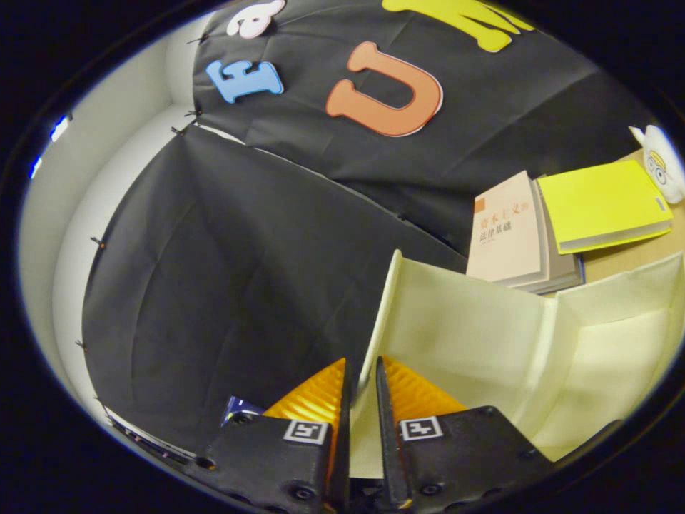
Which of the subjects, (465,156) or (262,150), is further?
(262,150)

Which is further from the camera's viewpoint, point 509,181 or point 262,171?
point 262,171

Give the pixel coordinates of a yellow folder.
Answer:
[601,203]

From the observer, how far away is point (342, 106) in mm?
524

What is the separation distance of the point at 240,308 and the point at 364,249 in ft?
1.66

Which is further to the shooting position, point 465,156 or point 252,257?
point 252,257

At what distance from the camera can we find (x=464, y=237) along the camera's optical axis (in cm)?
79.1

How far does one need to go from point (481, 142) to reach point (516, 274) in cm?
39.8

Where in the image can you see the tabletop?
(619, 260)

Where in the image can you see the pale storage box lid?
[384, 318]

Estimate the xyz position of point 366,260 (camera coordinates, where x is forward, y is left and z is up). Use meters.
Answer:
(0.796, -0.082, -0.016)

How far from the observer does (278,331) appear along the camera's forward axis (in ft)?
2.48

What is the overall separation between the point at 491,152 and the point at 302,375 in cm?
102.4

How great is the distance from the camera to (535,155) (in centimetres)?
36.1

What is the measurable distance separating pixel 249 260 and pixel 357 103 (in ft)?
2.21

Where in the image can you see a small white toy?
(662,164)

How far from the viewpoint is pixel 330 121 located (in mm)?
591

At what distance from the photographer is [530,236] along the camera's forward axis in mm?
306

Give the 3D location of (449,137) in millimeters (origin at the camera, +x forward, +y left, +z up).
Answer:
(473, -268, 362)

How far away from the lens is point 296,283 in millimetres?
779

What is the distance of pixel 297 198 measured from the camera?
79.1 cm
